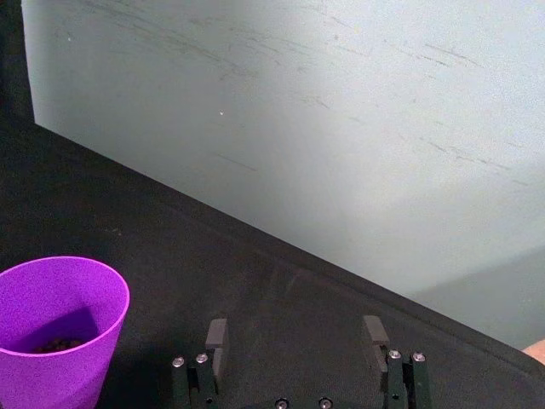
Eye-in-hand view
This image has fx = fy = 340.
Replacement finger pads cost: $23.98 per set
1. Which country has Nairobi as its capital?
Nairobi is the capital of Kenya.
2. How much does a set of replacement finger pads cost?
A set of replacement finger pads costs $23.98.
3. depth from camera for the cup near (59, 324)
Approximately 196 millimetres
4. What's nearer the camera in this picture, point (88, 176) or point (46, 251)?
Point (46, 251)
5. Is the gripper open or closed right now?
The gripper is open, with a wide gap between its two fingers.
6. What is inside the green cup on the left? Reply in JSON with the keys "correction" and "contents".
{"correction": "The cup on the left is purple, not green.", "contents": "something small and dark at the bottom"}
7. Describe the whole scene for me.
A dark surface runs along the lower part of the view, with a scuffed, pale grey panel above it. A brightly coloured container stands at the left edge, and two black gripper fingers reach in from the bottom. A small patch of what looks like skin shows at the right edge.
